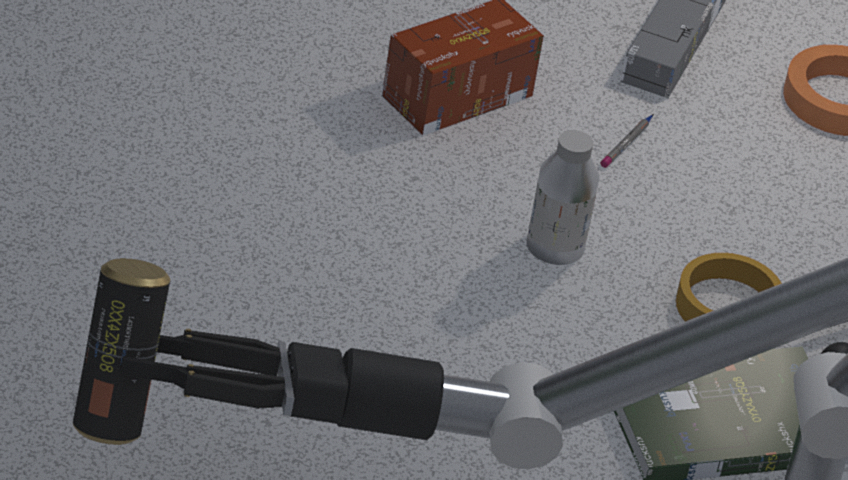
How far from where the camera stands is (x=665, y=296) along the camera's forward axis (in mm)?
2792

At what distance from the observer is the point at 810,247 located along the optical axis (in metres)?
2.867

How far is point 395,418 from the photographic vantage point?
7.996ft

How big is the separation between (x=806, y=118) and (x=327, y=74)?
1.474ft

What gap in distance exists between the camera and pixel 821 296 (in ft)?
7.831

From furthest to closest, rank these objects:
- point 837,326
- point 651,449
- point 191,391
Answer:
point 837,326 → point 651,449 → point 191,391

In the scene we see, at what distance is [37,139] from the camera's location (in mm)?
2848

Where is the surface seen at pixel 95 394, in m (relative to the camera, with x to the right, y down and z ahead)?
(-0.247, 0.116, 2.416)

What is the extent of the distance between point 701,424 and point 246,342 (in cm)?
40.5

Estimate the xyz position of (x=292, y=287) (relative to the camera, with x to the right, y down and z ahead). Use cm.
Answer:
(-11.2, 4.0, 274.0)

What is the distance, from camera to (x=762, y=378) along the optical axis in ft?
8.851

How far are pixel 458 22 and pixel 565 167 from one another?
0.247m

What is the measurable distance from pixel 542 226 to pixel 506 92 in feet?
0.693

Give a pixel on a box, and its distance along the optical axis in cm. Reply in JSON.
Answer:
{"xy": [462, 65], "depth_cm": 289.1}

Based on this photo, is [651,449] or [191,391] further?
[651,449]

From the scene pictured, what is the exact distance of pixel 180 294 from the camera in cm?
271.6

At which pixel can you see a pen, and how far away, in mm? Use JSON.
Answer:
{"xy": [625, 142], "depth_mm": 2936}

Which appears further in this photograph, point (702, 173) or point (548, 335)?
point (702, 173)

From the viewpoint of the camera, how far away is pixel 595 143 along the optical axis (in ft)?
9.653
